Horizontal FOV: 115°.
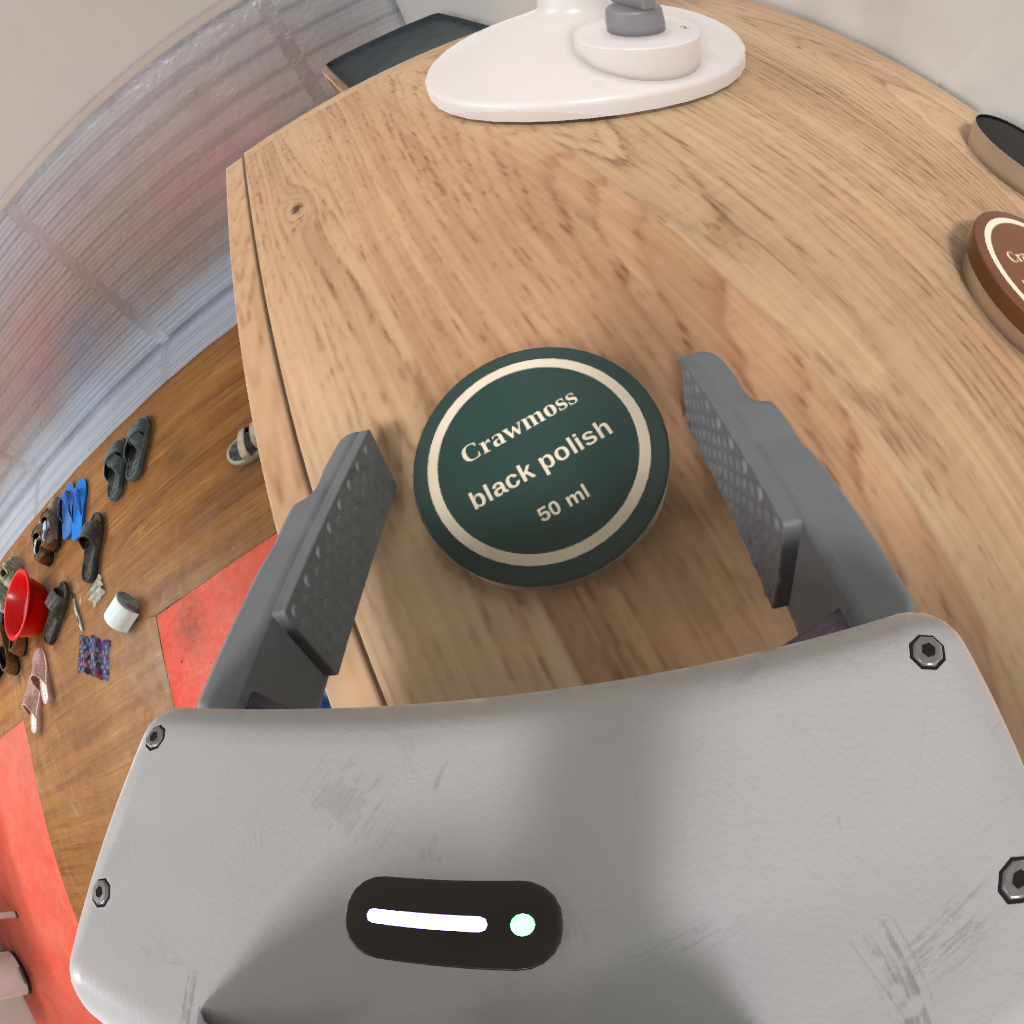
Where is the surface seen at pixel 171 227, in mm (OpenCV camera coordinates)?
(-1153, -963, 1267)

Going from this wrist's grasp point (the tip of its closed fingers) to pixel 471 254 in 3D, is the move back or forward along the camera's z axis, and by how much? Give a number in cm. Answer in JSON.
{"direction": "forward", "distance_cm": 4.4}

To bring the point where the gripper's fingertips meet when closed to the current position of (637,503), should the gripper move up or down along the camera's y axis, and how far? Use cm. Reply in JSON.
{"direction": "down", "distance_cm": 2.4}

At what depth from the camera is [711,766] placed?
37mm

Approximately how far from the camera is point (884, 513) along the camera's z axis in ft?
0.389

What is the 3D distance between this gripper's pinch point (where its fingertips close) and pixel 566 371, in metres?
0.019

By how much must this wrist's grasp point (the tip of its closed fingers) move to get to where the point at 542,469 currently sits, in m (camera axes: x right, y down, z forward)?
(0.004, 0.015, -0.005)

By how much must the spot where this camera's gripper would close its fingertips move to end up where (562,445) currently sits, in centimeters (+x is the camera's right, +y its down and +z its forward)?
(0.9, 0.8, -0.4)

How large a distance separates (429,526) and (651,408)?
0.070 m

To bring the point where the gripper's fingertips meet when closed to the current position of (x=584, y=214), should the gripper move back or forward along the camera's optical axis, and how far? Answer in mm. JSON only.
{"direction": "forward", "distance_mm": 37}

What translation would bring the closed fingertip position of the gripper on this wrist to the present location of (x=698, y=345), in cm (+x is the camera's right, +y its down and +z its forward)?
(5.5, -2.7, 0.6)

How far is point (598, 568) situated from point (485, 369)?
0.072 m

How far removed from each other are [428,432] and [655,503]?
0.231ft

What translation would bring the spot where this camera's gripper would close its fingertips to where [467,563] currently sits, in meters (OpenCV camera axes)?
(-0.016, 0.040, -0.009)

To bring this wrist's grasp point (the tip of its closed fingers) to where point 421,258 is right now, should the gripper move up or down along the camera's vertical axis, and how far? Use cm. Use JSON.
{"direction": "up", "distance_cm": 8.0}

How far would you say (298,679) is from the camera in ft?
0.306

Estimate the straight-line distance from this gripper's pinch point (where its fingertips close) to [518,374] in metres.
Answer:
0.017

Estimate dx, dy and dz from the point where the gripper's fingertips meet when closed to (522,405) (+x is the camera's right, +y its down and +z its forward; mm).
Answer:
(-1, -5, 3)

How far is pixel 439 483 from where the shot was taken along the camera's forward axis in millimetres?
145

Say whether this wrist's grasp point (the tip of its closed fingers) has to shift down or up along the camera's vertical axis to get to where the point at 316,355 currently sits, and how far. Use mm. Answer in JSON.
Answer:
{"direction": "up", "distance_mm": 37}
